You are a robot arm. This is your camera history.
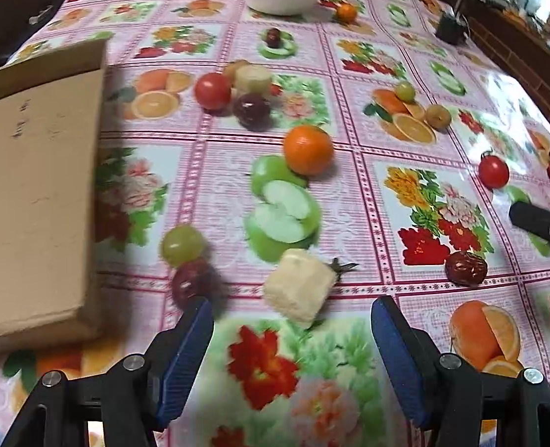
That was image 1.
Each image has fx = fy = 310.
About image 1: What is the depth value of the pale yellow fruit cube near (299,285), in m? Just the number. 0.140
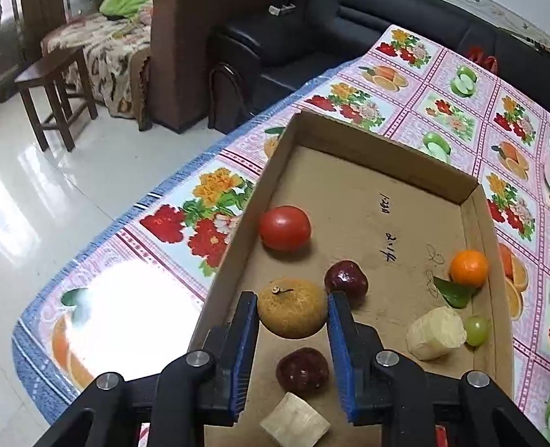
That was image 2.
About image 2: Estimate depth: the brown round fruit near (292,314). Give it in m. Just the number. 0.106
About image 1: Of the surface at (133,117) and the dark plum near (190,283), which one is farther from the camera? surface at (133,117)
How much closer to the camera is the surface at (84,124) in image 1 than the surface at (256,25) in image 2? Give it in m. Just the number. 0.938
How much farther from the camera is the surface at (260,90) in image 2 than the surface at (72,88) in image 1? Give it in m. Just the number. 0.942
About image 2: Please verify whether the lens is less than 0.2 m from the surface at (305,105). no
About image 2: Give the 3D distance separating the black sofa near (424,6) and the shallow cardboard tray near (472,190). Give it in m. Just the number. 1.400
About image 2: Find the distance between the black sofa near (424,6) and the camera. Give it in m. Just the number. 1.075
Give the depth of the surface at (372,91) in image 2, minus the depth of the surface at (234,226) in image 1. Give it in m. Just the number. 0.208
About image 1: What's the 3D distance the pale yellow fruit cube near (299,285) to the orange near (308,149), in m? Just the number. 0.097
